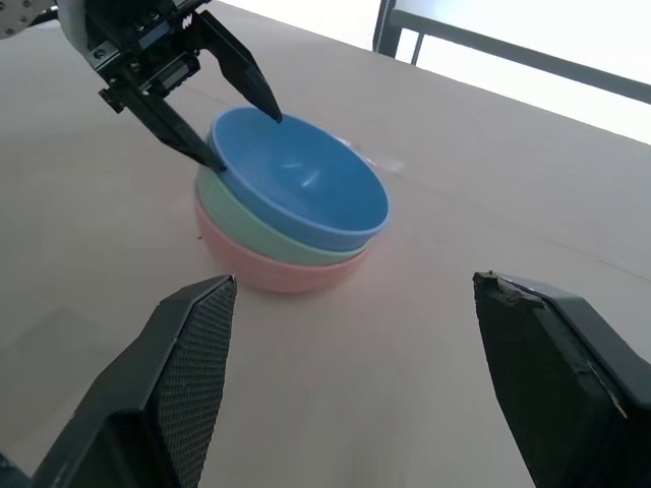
**Question:** What's the camera depth reading for the blue bowl seen at (x=306, y=178) in mm?
**Answer:** 334

**Question:** What's the camera depth reading for the pink bowl seen at (x=264, y=272) in mm?
**Answer:** 259

**Question:** What's the camera depth reading for the green bowl seen at (x=254, y=230) in mm?
**Answer:** 239

**Question:** What's the camera depth reading for the surface at (x=518, y=333) in mm?
**Answer:** 78

**Question:** What's the camera depth reading for the surface at (x=456, y=83) in mm?
**Answer:** 695

**Question:** What's the camera depth reading for the surface at (x=366, y=422) in mm?
**Answer:** 230

**Question:** Do you think the surface at (x=546, y=310) or the surface at (x=362, y=337) is closer to the camera?
**Answer:** surface at (x=546, y=310)

**Question:** How far does the camera sit from the surface at (x=537, y=450) in mm?
**Answer:** 70

